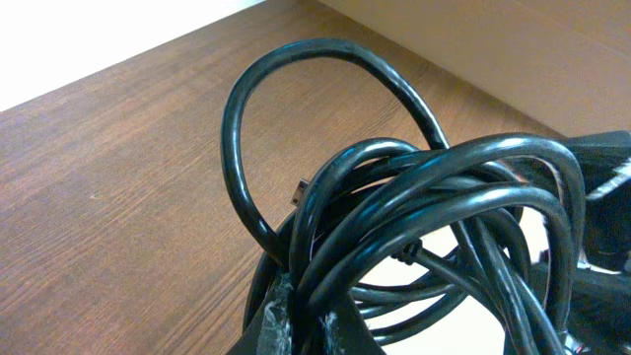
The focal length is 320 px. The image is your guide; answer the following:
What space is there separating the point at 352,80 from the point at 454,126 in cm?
22.4

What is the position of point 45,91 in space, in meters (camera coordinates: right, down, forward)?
(-0.396, -0.127, 0.463)

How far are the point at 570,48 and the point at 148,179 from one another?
0.781 m

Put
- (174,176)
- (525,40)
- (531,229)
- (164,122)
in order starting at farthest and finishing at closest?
(525,40), (531,229), (164,122), (174,176)

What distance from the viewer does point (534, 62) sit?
2.158 feet

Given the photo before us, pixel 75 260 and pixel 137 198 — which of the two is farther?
pixel 137 198

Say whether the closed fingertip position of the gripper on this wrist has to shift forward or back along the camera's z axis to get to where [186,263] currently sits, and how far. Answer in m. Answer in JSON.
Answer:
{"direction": "forward", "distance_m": 0.272}

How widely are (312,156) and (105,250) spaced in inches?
11.79

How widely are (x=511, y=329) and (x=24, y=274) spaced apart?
42.8 cm

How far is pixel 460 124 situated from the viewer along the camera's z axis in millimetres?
647

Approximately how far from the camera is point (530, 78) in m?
0.678

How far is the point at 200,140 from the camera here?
1.562 ft

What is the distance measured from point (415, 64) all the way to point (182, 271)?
0.661m

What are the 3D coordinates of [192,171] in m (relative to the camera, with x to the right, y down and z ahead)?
(-0.171, -0.010, 0.443)

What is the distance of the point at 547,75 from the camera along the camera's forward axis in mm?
659

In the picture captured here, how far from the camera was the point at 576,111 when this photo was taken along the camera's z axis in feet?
2.182

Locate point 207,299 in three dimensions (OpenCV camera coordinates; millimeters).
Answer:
(-119, 133, 350)

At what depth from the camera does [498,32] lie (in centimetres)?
66.3

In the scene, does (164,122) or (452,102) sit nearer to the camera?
(164,122)

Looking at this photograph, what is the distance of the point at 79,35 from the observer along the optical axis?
46.1 centimetres

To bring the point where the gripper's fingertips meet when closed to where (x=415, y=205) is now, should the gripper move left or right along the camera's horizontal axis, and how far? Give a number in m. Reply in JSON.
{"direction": "right", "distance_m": 0.028}

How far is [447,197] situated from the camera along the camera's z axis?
0.086 meters

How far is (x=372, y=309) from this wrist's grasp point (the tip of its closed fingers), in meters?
0.038

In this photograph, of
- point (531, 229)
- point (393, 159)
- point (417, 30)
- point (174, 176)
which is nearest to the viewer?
point (393, 159)

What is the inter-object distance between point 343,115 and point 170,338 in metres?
0.428

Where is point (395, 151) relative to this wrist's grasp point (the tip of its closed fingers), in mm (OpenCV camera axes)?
(27, -42, 8)

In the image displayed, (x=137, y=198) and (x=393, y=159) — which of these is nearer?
(x=393, y=159)
